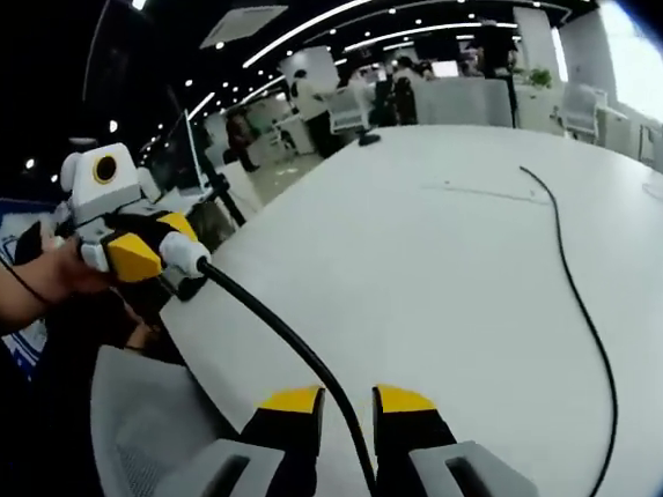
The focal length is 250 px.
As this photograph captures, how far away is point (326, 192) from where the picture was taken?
0.662 metres

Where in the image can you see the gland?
(182, 257)

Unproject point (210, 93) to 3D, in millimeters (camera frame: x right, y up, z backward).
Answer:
(-2832, 3701, -4366)

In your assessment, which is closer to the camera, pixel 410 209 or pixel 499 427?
pixel 499 427

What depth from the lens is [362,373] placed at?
0.246 m

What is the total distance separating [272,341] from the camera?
32.6 centimetres

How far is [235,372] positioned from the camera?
0.299 metres

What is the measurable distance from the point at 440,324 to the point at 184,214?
2.017 feet

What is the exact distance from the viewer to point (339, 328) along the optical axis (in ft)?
1.008

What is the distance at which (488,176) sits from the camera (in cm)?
47.5

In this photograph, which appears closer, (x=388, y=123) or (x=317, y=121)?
(x=388, y=123)

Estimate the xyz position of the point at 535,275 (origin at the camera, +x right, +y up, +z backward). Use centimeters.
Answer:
(28.0, -3.1, -25.0)

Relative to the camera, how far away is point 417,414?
2.67 inches

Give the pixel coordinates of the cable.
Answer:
(299, 342)

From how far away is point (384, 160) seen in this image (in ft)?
2.386

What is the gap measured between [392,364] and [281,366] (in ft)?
0.468

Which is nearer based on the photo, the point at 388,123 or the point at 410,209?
the point at 410,209

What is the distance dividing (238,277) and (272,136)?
462.5 centimetres

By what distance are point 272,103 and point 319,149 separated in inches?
107.09
